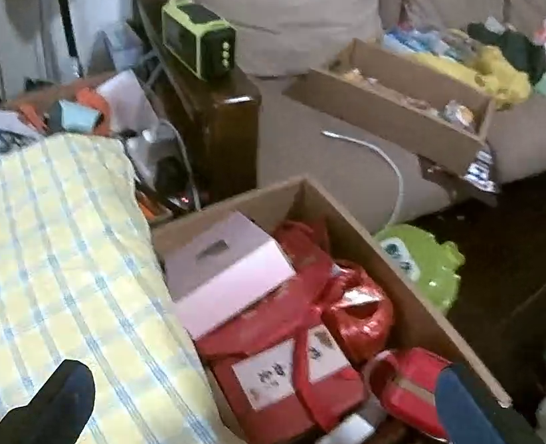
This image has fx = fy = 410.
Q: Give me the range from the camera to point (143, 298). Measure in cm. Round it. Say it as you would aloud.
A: thirty centimetres
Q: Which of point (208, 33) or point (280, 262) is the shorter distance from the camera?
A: point (280, 262)
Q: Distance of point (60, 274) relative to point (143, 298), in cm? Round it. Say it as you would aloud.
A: eight centimetres
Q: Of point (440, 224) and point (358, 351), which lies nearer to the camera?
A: point (358, 351)
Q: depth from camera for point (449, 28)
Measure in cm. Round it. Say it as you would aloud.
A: one hundred thirteen centimetres
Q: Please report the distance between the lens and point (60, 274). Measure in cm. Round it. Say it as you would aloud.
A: thirty-one centimetres
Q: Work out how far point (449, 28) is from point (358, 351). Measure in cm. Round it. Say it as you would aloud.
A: one hundred fifteen centimetres
